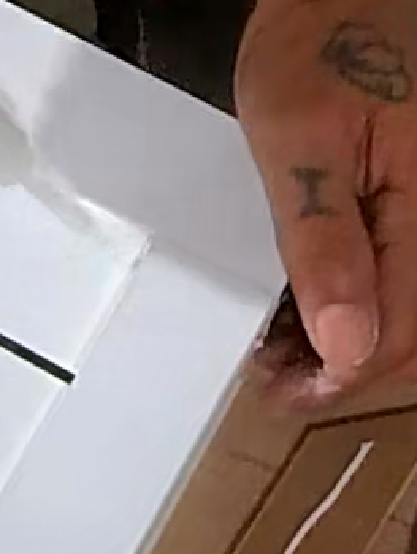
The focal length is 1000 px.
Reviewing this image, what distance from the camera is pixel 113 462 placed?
267mm

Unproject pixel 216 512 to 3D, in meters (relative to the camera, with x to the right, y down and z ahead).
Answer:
(0.003, 0.078, 0.325)

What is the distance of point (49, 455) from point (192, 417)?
4.0 cm

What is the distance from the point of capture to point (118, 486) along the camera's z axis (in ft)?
0.87

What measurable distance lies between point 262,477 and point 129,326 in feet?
0.27

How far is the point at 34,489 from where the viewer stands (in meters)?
0.27

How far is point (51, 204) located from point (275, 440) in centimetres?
11.5

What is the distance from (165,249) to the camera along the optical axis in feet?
0.92

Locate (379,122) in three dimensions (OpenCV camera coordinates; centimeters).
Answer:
(4.4, -4.0, 26.4)

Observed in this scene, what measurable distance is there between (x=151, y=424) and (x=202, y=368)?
21 millimetres

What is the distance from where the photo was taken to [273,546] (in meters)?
0.32

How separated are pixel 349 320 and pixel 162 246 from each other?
57 millimetres

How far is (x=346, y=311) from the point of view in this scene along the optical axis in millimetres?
264

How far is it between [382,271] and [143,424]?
0.253 ft

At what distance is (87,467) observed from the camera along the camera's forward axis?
0.27m

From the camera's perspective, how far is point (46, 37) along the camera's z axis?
0.949ft

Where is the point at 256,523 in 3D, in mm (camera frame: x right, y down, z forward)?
(16, 81, 320)

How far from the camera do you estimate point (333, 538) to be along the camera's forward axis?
1.030ft
